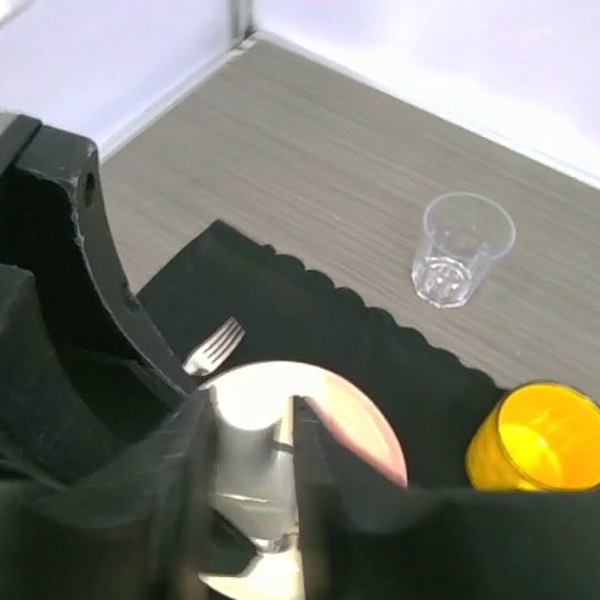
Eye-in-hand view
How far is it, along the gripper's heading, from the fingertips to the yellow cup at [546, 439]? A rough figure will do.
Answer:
16 centimeters
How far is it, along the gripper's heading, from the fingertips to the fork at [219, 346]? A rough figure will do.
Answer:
26 centimeters
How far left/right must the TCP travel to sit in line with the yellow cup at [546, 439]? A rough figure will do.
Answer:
right 25 centimeters
